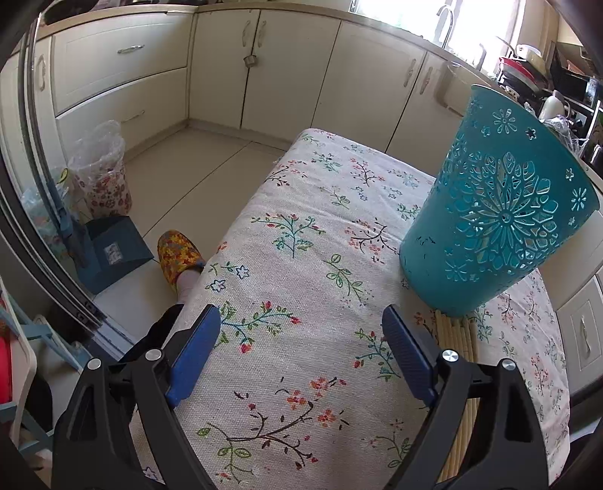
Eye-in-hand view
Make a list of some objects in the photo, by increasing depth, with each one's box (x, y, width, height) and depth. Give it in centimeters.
- orange floral slipper: [158, 230, 47, 58], 49.3 cm
- white kitchen cabinet: [312, 22, 114, 130], 75.2 cm
- white kitchen cabinet: [242, 10, 98, 131], 75.6 cm
- silver padlock: [243, 55, 14, 13], 81.2 cm
- white kitchen cabinet: [386, 53, 76, 123], 86.2 cm

